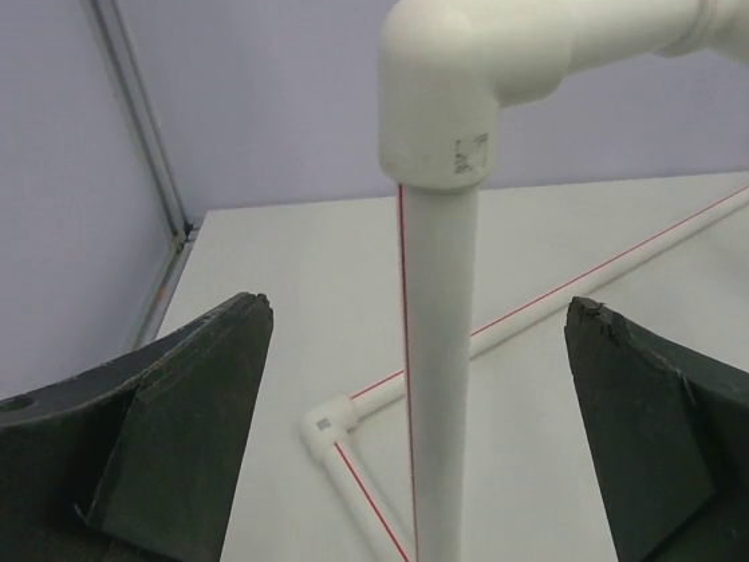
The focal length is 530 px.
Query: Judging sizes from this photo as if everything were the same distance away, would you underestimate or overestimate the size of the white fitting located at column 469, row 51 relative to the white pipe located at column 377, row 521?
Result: overestimate
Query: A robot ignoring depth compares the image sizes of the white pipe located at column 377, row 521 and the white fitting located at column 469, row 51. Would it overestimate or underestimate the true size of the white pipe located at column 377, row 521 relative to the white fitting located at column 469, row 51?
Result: underestimate
